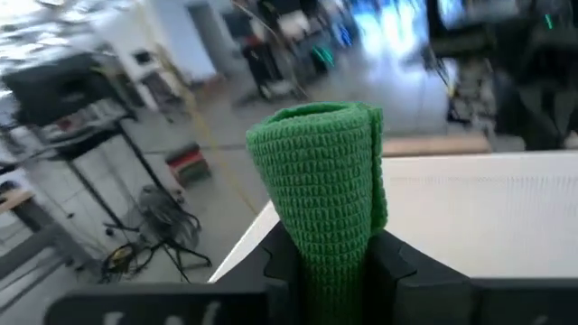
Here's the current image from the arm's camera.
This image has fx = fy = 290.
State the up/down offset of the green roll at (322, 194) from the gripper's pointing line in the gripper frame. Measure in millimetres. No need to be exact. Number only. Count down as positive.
-24
